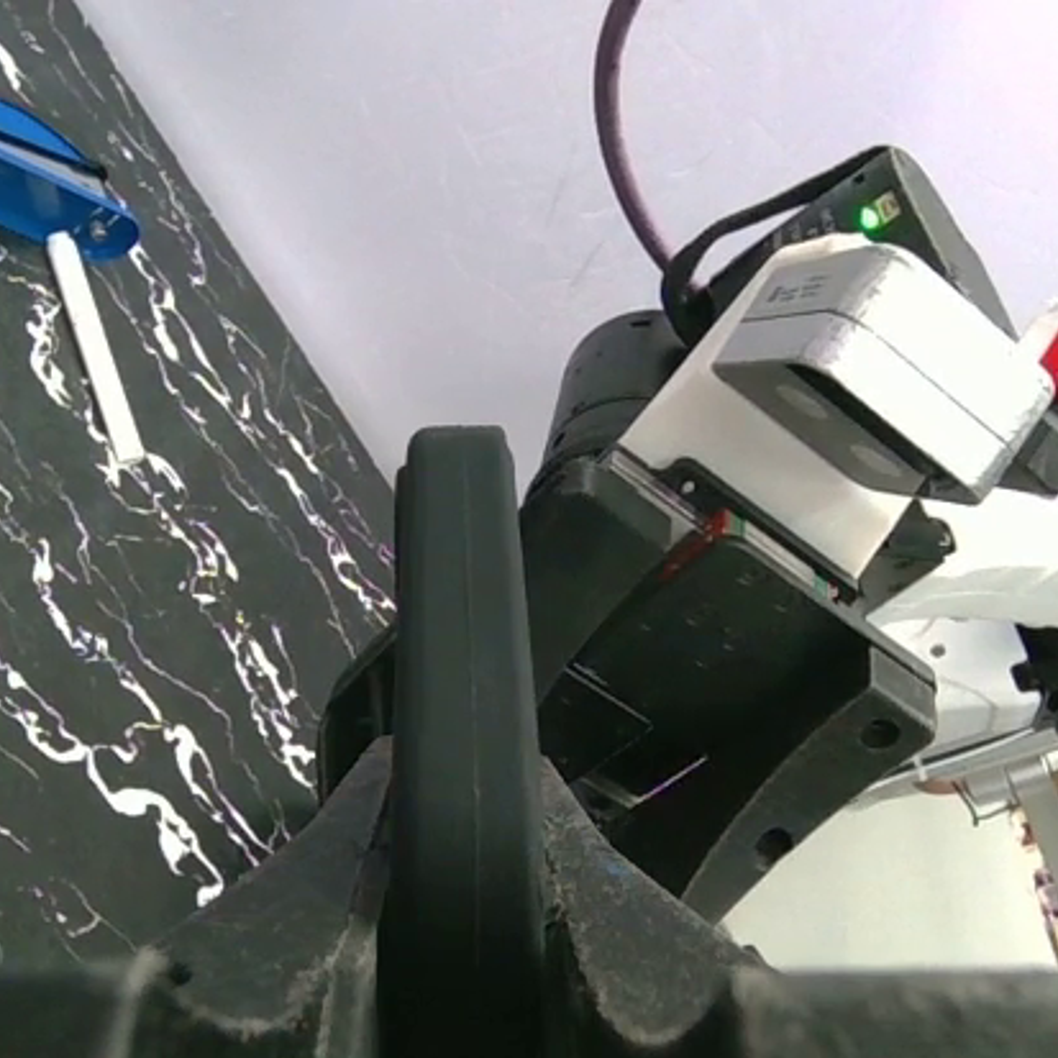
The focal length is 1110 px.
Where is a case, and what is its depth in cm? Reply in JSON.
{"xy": [459, 644], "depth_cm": 9.7}
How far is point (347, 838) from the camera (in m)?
0.10
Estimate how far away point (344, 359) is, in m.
0.78
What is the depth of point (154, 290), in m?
0.62
